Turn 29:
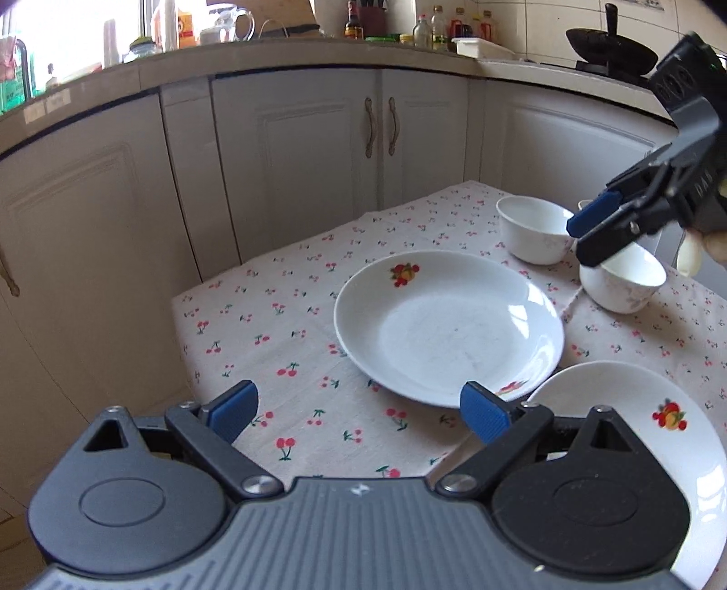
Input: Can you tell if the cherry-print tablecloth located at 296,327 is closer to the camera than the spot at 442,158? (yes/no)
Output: yes
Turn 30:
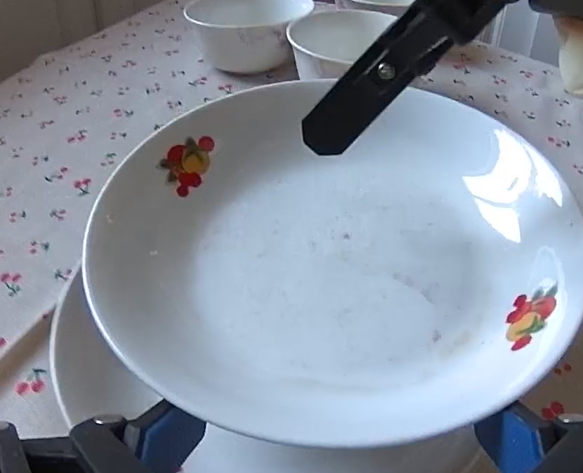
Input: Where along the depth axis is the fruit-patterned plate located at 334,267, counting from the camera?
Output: 189 mm
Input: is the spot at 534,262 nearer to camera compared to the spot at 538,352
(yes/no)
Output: no
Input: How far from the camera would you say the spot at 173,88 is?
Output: 415 mm
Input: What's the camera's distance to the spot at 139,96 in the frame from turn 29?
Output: 361 mm
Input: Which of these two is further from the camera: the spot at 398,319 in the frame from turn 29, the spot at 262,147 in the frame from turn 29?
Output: the spot at 262,147 in the frame from turn 29
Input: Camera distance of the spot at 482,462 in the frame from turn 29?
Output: 67 mm
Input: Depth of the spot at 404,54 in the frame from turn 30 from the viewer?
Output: 148 mm
